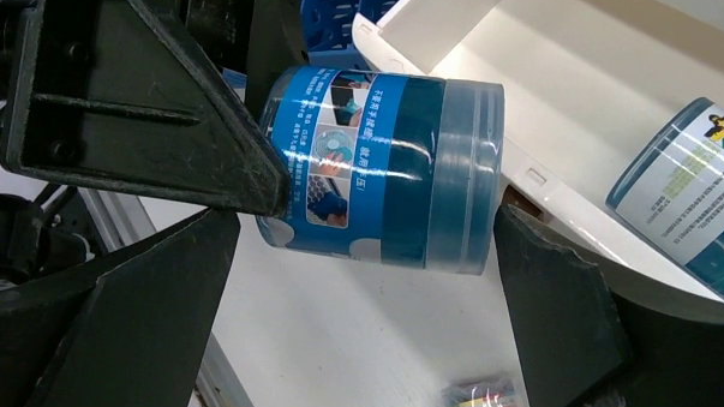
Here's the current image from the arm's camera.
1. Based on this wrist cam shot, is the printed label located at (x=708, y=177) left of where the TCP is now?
no
